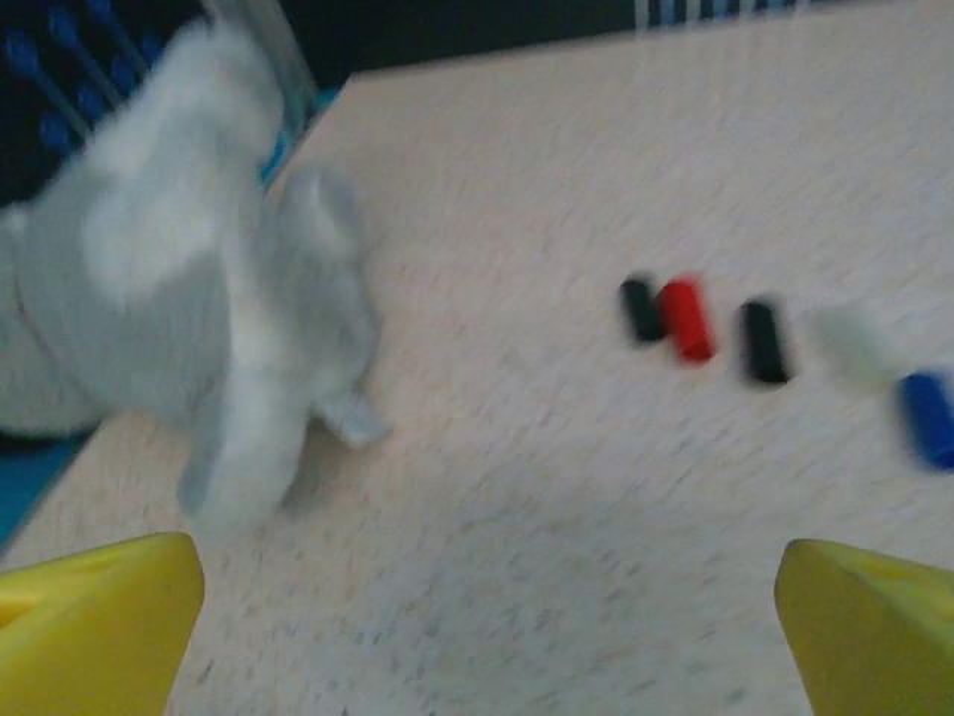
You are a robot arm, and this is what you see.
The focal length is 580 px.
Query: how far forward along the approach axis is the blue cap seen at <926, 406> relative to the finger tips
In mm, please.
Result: 101 millimeters
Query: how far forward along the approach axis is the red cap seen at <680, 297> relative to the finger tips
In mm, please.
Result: 164 millimeters
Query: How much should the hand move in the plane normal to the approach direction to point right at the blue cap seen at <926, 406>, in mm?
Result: Right by 149 millimeters, down by 30 millimeters
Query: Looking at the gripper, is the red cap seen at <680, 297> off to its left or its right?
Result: Right
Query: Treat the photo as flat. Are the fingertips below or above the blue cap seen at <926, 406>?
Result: Below
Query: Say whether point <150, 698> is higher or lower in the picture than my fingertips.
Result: Lower
